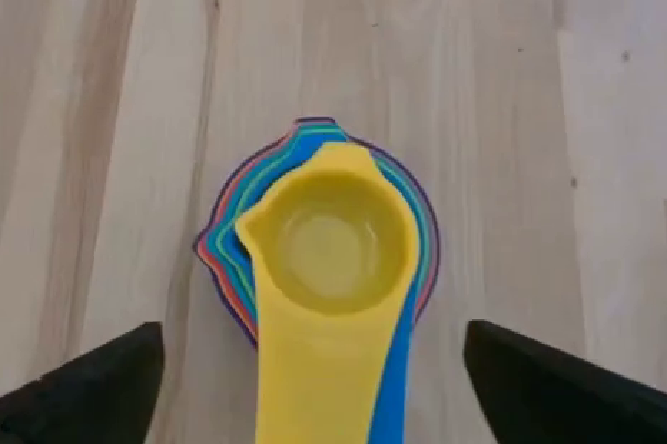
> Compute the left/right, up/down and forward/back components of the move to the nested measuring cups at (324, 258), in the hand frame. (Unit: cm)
0.8 cm to the right, 0.2 cm up, 5.1 cm forward
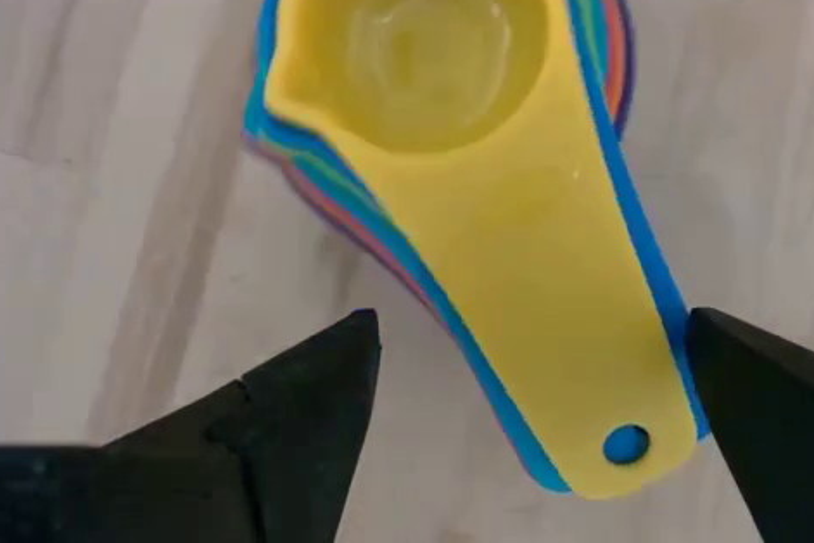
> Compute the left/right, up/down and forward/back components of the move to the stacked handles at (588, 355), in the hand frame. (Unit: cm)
1.0 cm to the right, 0.0 cm down, 0.8 cm back
